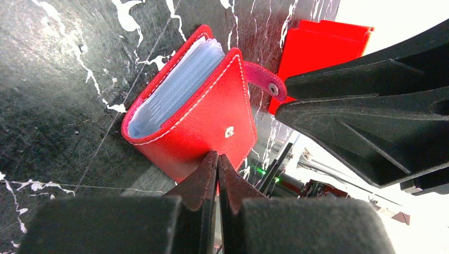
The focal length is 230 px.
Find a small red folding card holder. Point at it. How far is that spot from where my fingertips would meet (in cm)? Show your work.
Where the fingertips would meet: pixel (216, 156), depth ≈ 14.9 cm
Small red folding card holder: pixel (210, 124), depth ≈ 12.7 cm
Forward = object depth - fingertip depth = 12.7 - 14.9 = -2.2 cm
Right of the fingertips ≈ -0.3 cm
Down from the fingertips ≈ -2.0 cm
Total distance = √(forward² + right² + down²) = √((-2.2)² + (-0.3)² + (-2.0)²) = 3.0 cm
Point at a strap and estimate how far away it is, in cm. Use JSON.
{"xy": [261, 76], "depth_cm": 13.2}
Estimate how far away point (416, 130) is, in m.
0.120
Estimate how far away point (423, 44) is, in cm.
12.2
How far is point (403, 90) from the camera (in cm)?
13.8
